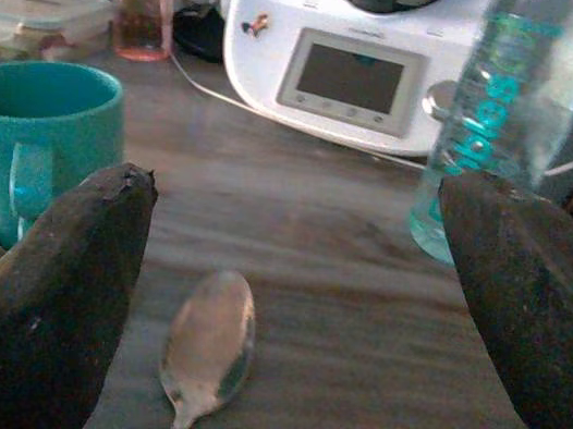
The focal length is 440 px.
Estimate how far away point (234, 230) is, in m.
0.290
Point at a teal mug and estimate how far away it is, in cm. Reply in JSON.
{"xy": [36, 124], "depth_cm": 19.0}
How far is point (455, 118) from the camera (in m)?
0.268
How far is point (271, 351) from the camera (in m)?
0.214
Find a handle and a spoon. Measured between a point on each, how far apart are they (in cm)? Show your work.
Handle: pixel (32, 162), depth ≈ 18.9 cm
Spoon: pixel (208, 347), depth ≈ 20.4 cm
Difference across the image ≈ 11.4 cm
Depth difference = 20.4 − 18.9 = 1.5 cm
Straight-line distance = √(difference across the image² + depth difference²) = √(11.4² + 1.5²) = 11.5 cm
